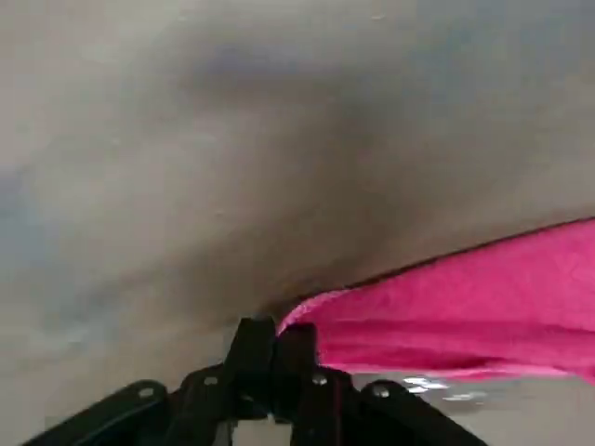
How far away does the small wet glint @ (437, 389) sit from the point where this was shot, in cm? Approx. 21.0cm.
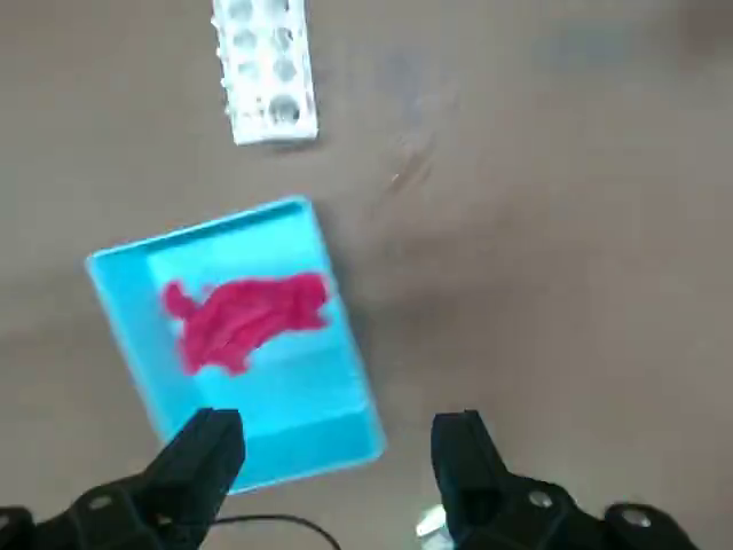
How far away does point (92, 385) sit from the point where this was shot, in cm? Approx. 61.1cm.
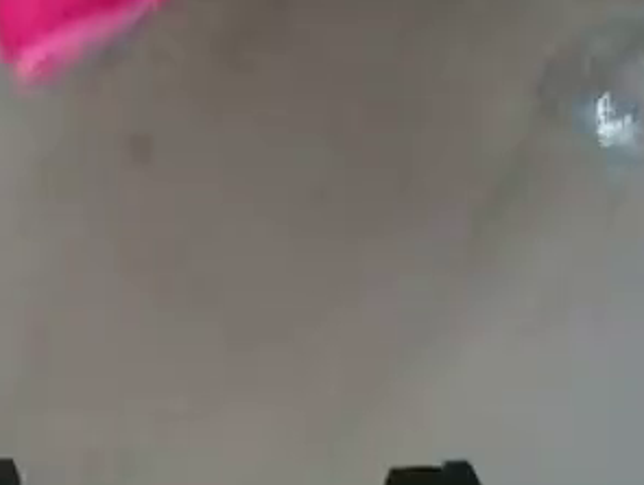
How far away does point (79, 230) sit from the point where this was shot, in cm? Approx. 33.4cm.
